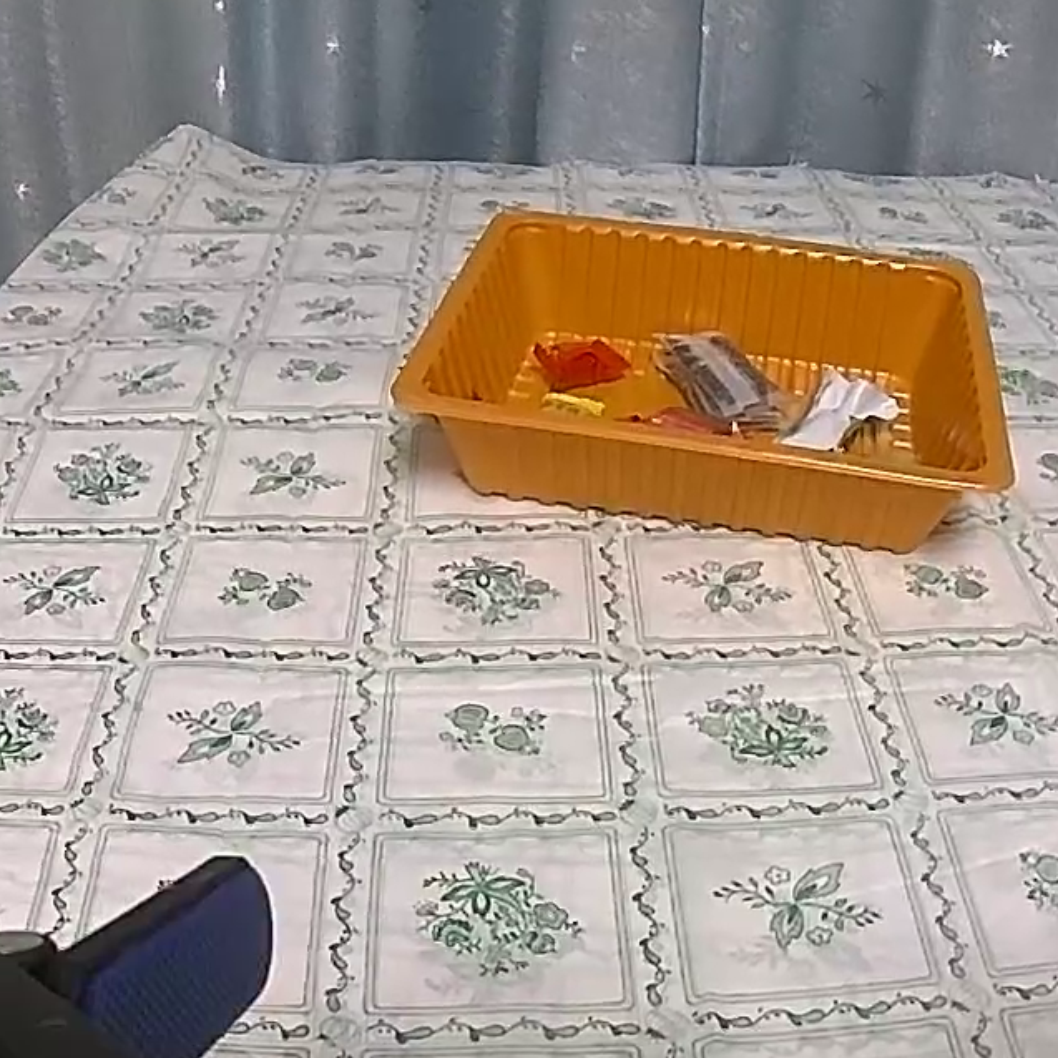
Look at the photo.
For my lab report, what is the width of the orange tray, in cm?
27.5
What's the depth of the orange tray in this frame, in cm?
68.6
